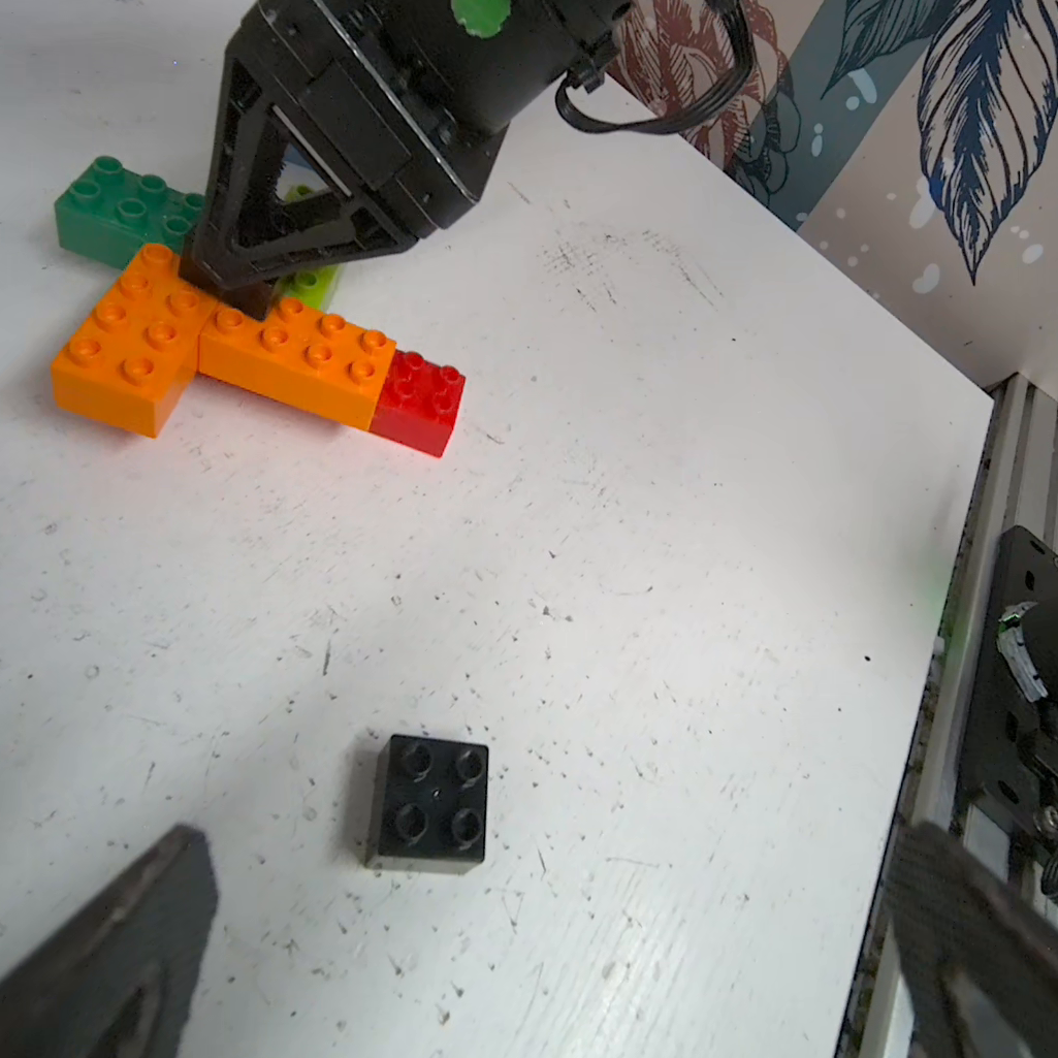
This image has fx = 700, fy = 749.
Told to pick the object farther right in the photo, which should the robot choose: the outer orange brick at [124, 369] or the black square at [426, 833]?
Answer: the black square
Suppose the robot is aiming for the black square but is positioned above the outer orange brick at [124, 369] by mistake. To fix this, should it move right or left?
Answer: right
